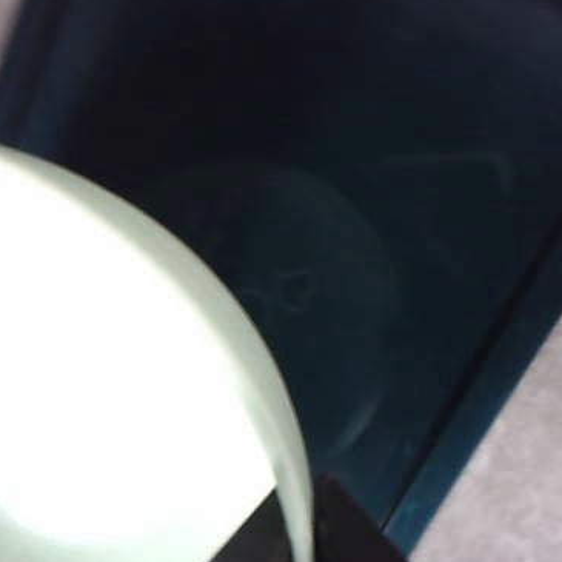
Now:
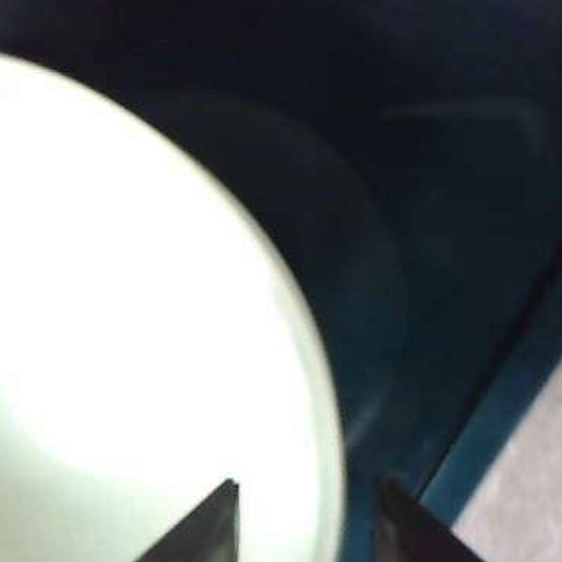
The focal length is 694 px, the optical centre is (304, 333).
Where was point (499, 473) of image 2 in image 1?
[488, 448]
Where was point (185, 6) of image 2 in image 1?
[227, 43]
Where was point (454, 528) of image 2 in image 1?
[449, 499]
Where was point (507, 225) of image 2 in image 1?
[496, 231]
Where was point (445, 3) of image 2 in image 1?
[447, 47]
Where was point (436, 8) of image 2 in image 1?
[439, 50]
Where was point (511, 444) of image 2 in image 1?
[499, 422]
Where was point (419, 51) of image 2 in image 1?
[424, 85]
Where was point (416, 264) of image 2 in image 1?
[419, 263]
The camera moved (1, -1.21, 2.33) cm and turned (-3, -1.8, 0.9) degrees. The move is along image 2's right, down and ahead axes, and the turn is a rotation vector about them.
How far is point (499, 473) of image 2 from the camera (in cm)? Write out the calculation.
Match in image 1: (488, 448)
Lens distortion: small
Without the rotation = (488, 448) rotated by (3, 1.8, -0.9) degrees = (512, 409)
Disparity in y = 409 - 473 = -64 px
Pixels from centre = 409 - 333 = 76 px
Depth = (focal length * move down - pixels from centre * move ahead) / disparity = (694 * (-1.21) - 76 * 2.33) / (-64) = (-839.74 - 177.08) / (-64) = -1016.82 / (-64) = 15.9 cm
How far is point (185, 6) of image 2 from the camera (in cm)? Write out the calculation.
Match in image 1: (227, 43)
Lens distortion: small
Without the rotation = (227, 43) rotated by (3, 1.8, -0.9) degrees = (243, 1)
Disparity in x = 243 - 185 = 58 px
Pixels from centre = 243 - 304 = -61 px
Depth = (focal length * move right - pixels from centre * move ahead) / disparity = (694 * 1 - (-61) * 2.33) / 58 = (694 - (-142.13)) / 58 = 836.13 / 58 = 14.4 cm
